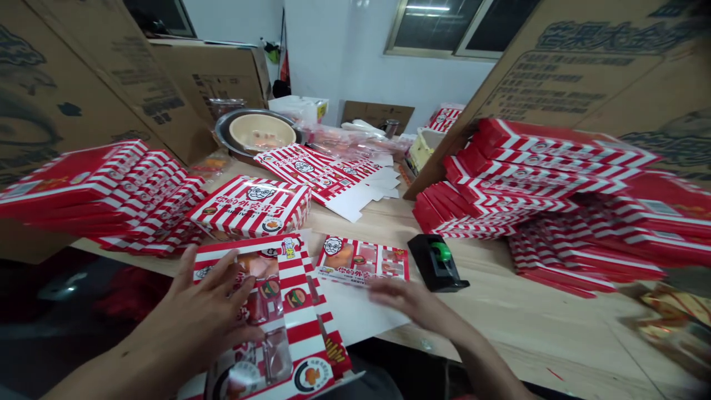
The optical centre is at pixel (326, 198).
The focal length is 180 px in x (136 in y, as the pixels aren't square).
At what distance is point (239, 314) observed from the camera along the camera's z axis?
0.202m

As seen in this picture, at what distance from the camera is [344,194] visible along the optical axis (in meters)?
0.591

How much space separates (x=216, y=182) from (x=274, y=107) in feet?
1.917

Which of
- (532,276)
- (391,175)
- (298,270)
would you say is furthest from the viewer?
(391,175)

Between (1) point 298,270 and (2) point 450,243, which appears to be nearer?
(1) point 298,270

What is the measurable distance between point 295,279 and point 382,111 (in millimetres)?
2063

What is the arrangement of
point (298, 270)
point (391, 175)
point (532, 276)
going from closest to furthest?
point (298, 270) → point (532, 276) → point (391, 175)

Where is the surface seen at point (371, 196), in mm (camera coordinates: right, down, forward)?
(157, -10, 606)

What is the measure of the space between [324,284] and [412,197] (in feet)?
1.476

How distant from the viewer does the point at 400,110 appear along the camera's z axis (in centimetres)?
167.8

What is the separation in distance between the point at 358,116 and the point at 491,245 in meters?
1.922

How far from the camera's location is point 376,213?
565 mm

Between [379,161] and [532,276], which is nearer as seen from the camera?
[532,276]

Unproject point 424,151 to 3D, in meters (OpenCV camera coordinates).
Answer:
(0.308, -0.195, 0.549)

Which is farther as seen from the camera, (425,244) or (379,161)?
(379,161)

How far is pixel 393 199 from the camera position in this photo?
0.616m

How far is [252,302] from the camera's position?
0.217m

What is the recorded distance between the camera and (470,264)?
451mm

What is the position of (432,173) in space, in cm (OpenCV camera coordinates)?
(31.2, -9.9, 51.5)

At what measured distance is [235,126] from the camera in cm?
77.9

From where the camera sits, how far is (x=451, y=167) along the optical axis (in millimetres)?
411

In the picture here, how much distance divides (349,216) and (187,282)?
42.1 cm

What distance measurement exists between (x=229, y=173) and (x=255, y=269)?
21.80 inches
